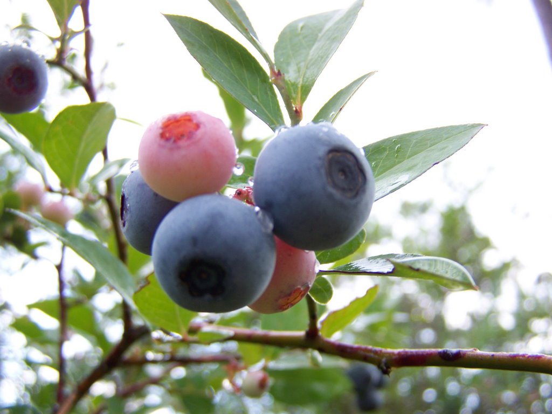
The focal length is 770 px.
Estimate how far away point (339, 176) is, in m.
0.086
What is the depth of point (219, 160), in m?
0.091
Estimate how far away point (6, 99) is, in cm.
13.0
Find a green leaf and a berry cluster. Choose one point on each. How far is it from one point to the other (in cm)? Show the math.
Green leaf: at (412, 269), depth ≈ 8.7 cm
Berry cluster: at (245, 222), depth ≈ 8.3 cm
Offset in the image plane ≈ 1.9 cm
Depth offset = 8.7 - 8.3 = 0.4 cm
Distance = sqrt(offset in the image plane^2 + depth offset^2) = sqrt(1.9^2 + 0.4^2) = 1.9 cm
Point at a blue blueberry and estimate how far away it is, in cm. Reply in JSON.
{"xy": [314, 186], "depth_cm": 8.4}
